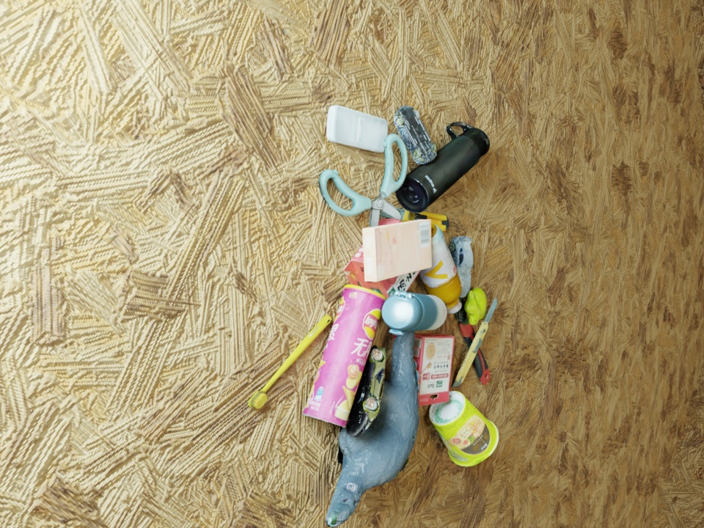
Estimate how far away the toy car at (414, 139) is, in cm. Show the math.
Edges: (400, 107), (429, 162)
Real size across the line of sight ≈ 10.6 cm
Apparent size = √((429 - 400)² + (162 - 107)²) = 62 px
Focal length ≈ 670 px
Distance = focal length × real size / apparent size = 670 × 10.6 / 62 = 114.5 cm
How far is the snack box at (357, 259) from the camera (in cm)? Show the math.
Edges: (385, 218), (385, 296)
Real size across the line of sight ≈ 13.1 cm
Apparent size = 296 - 218 = 78 px
Distance = focal length × real size / apparent size = 670 × 13.1 / 78 = 112.5 cm
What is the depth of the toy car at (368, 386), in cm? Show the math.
Edges: (385, 349), (356, 436)
Real size across the line of sight ≈ 14.5 cm
Apparent size = √((385 - 356)² + (436 - 349)²) = 92 px
Distance = focal length × real size / apparent size = 670 × 14.5 / 92 = 105.6 cm
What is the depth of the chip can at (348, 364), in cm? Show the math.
Edges: (366, 287), (322, 421)
Real size across the line of sight ≈ 21.7 cm
Apparent size = √((366 - 322)² + (421 - 287)²) = 141 px
Distance = focal length × real size / apparent size = 670 × 21.7 / 141 = 103.1 cm
